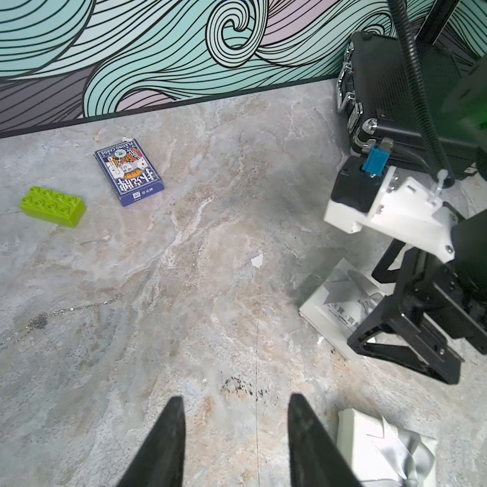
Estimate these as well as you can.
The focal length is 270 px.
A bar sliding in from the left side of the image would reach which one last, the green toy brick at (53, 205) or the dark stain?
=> the dark stain
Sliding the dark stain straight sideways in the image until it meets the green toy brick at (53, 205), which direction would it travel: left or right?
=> left
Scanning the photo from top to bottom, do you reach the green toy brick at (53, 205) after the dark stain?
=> no
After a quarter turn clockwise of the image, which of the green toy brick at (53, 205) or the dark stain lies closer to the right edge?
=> the green toy brick
